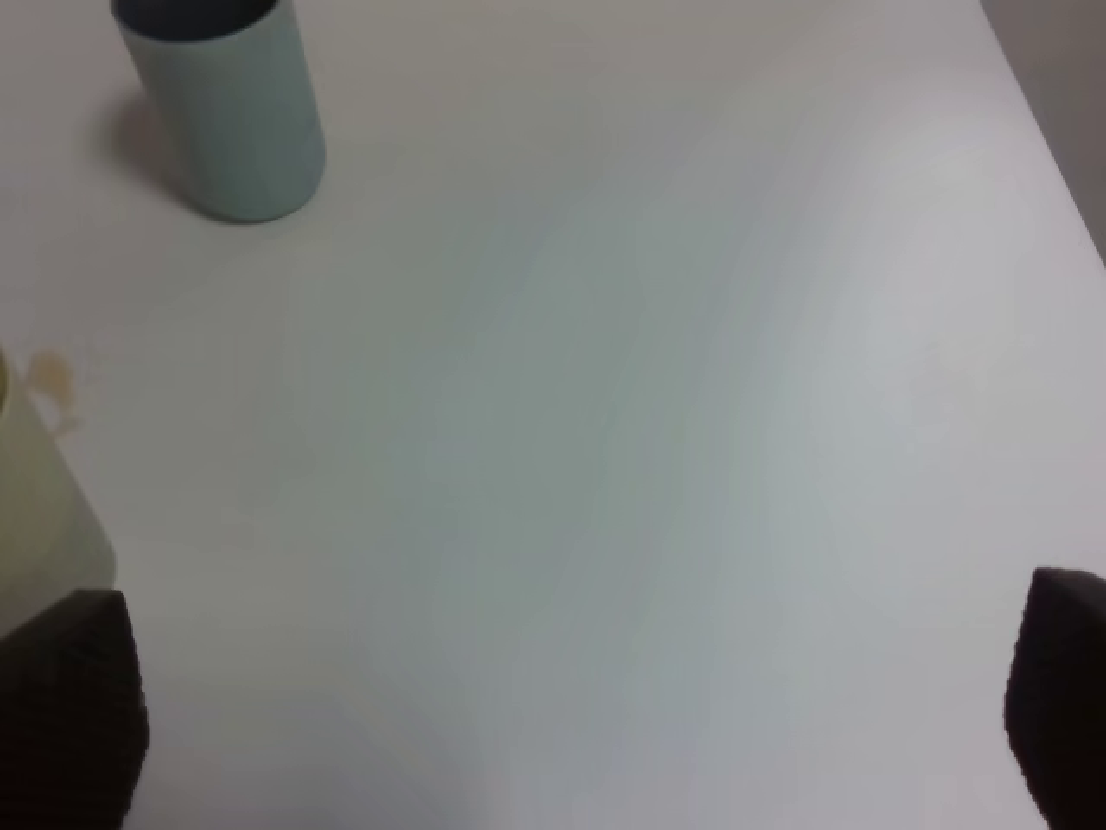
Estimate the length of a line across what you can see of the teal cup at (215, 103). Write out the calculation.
True span ~ 6.1 cm
Endpoints: (161, 118), (310, 79)
Apparent span = sqrt((310 - 161)**2 + (118 - 79)**2) = 154 px
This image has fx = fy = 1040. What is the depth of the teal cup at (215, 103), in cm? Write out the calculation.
Depth = focal length * true span / apparent span = 1040 * 6.1 / 154 = 41.2 cm
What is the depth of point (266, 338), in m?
0.430
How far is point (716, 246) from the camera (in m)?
0.461
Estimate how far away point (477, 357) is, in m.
0.423
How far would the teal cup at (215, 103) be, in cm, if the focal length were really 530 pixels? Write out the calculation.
Depth = focal length * true span / apparent span = 530 * 6.1 / 154 = 21.0 cm
